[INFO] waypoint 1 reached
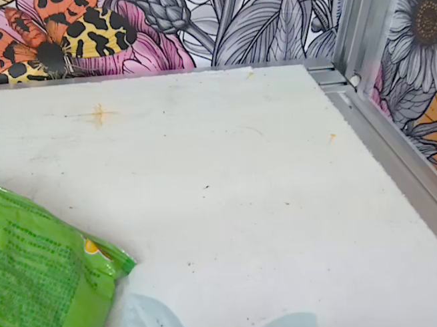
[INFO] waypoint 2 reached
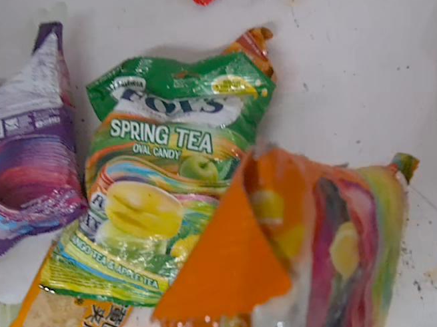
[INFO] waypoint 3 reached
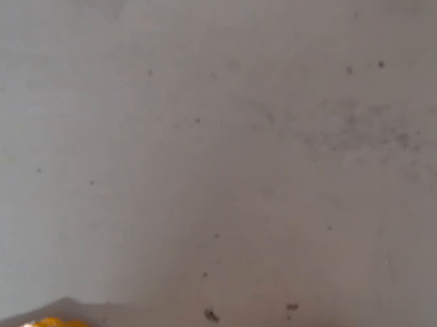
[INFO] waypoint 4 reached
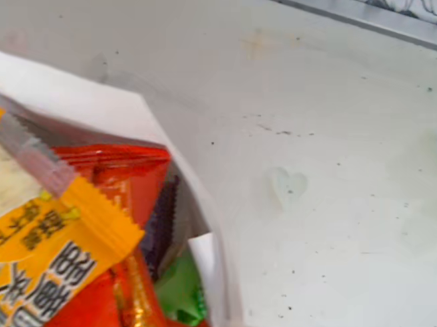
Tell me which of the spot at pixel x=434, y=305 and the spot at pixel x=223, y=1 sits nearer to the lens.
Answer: The spot at pixel x=434, y=305
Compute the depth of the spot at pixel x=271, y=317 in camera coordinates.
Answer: 36.6cm
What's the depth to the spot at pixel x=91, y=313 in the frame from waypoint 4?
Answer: 14.4cm
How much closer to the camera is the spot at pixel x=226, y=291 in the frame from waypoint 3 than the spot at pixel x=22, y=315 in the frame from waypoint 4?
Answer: 4.5cm
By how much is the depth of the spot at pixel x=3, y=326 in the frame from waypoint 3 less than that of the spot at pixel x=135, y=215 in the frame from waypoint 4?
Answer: 7.1cm
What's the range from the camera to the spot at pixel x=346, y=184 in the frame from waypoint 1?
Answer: 32.3cm
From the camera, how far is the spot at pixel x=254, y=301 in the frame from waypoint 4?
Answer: 37.0cm
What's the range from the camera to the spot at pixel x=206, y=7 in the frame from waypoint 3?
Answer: 8.5cm
